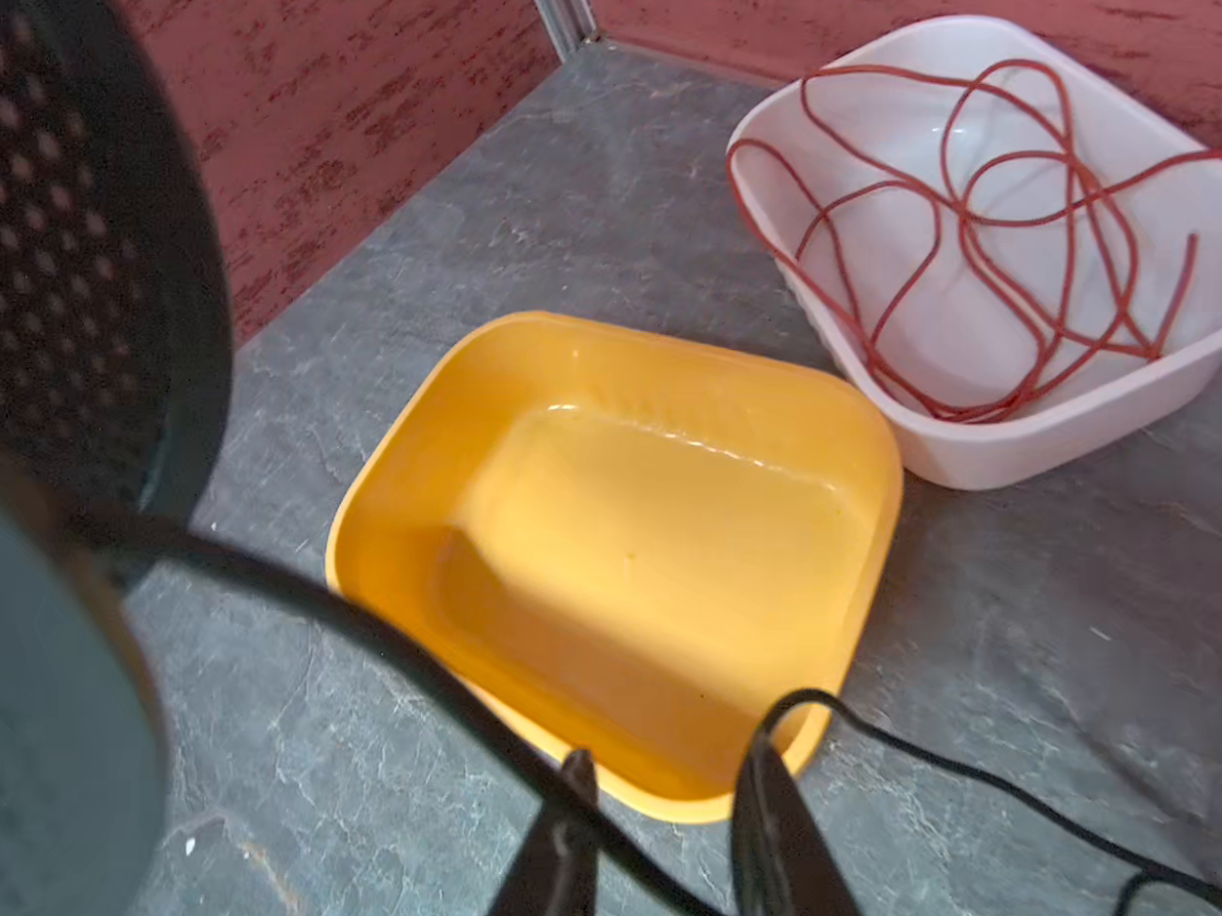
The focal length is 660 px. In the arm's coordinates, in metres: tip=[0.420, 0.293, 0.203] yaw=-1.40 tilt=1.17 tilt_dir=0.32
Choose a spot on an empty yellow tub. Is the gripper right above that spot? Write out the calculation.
Empty yellow tub: pixel (624, 353)
Spot straight below the gripper: (827, 899)
Error right in the picture ≈ -0.056 m
Error up in the picture ≈ 0.206 m
Picture right, in the arm's axes = (cos(yaw), sin(yaw)) = (cos(-1.40), sin(-1.40)) = (0.170, -0.985)
Picture up, in the arm's axes = (-sin(yaw), cos(yaw)) = (0.985, 0.170)
Move = error right · picture right + error up · picture up = -0.056 · (0.170, -0.985) + 0.206 · (0.985, 0.170) = (0.193, 0.090) m
Goal = tip + move = (0.420, 0.293) + (0.193, 0.090) = (0.613, 0.383) m
Length of the move = √(0.193² + 0.090²) = 0.213 m
Lined up (within 0.02 m)? 0.213 ≥ 0.02, so no
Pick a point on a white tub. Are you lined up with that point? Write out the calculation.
White tub: pixel (1054, 450)
Spot straight below the gripper: (827, 899)
Error right in the picture ≈ 0.113 m
Error up in the picture ≈ 0.128 m
Picture right, in the arm's axes = (cos(yaw), sin(yaw)) = (cos(-1.40), sin(-1.40)) = (0.170, -0.985)
Picture up, in the arm's axes = (-sin(yaw), cos(yaw)) = (0.985, 0.170)
Move = error right · picture right + error up · picture up = 0.113 · (0.170, -0.985) + 0.128 · (0.985, 0.170) = (0.145, -0.090) m
Goal = tip + move = (0.420, 0.293) + (0.145, -0.090) = (0.565, 0.203) m
Length of the move = √(0.145² + (-0.090)²) = 0.171 m
Lined up (within 0.02 m)? 0.171 ≥ 0.02, so no
